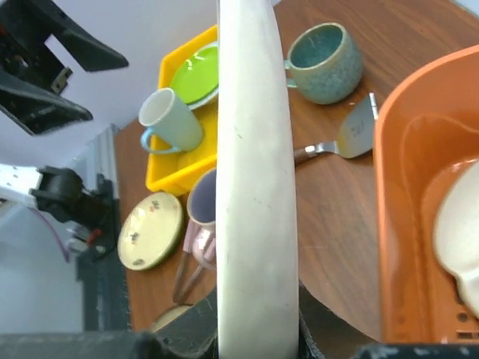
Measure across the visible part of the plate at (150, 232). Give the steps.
True size ≈ 15.1 cm
Edge pixels: (130, 268), (171, 194)
Size in pixels = √((171 - 130)² + (268 - 194)²) = 85 px
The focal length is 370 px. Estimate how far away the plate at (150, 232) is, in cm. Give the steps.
Distance = focal length × true size / size in pixels = 370 × 15.1 / 85 = 65.7 cm
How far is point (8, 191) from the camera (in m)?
0.636
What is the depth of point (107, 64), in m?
0.422
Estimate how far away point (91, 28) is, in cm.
75.3
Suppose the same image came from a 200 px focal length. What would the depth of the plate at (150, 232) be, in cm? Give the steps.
Distance = focal length × true size / size in pixels = 200 × 15.1 / 85 = 35.5 cm
